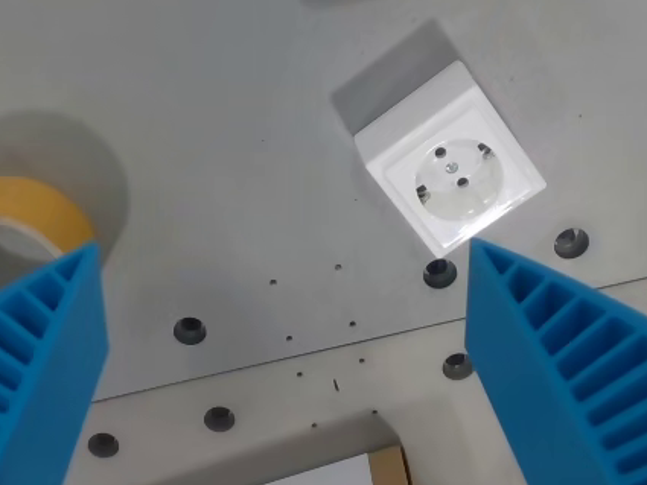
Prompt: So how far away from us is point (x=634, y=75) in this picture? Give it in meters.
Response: 0.462 meters

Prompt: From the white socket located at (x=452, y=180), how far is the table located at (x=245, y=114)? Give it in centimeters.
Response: 10.7 centimeters

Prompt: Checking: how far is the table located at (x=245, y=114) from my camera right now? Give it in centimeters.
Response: 45.7 centimeters

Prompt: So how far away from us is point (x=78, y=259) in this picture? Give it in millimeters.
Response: 148 millimeters

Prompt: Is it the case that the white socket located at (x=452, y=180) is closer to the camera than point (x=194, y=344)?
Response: yes

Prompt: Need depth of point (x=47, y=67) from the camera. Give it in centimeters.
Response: 44.1 centimeters

